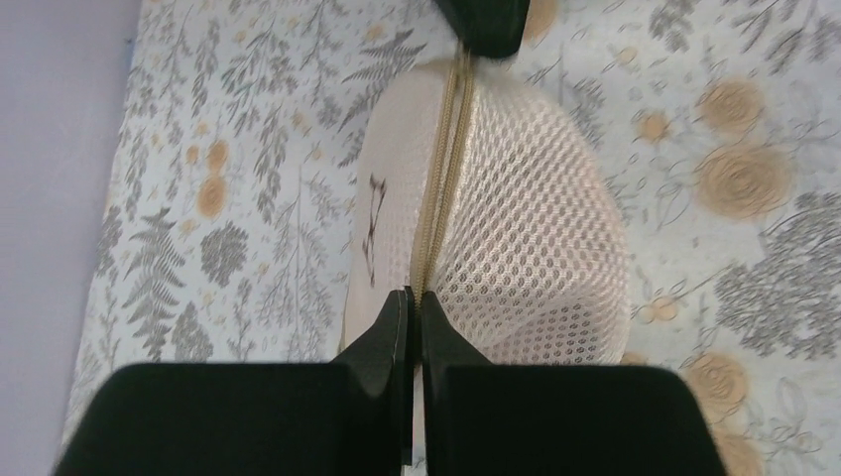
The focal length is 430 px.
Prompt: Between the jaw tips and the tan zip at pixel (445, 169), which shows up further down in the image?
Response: the jaw tips

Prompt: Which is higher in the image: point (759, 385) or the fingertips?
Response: the fingertips

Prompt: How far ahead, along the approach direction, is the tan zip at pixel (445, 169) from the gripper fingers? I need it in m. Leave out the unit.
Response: 0.030

